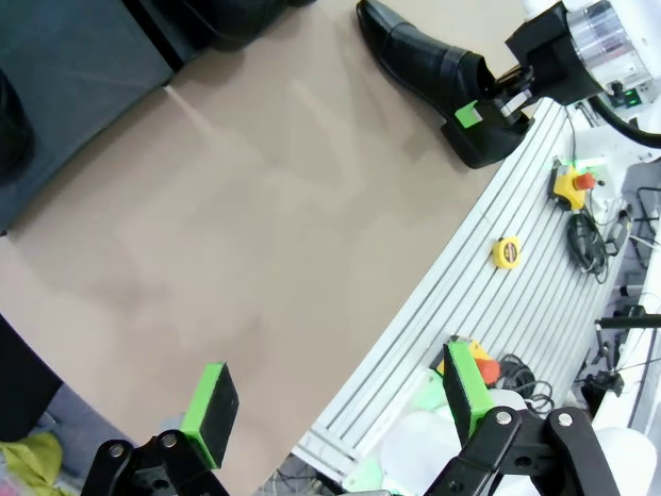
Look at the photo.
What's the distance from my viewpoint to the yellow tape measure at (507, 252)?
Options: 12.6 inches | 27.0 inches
27.0 inches
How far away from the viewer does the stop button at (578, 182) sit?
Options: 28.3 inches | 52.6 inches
28.3 inches
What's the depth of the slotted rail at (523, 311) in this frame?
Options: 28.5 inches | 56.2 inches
28.5 inches
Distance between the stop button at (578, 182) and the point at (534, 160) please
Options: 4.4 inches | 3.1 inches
4.4 inches
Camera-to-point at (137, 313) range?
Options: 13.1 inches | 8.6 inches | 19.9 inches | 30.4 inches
13.1 inches
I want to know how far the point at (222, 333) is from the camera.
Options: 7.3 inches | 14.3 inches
14.3 inches
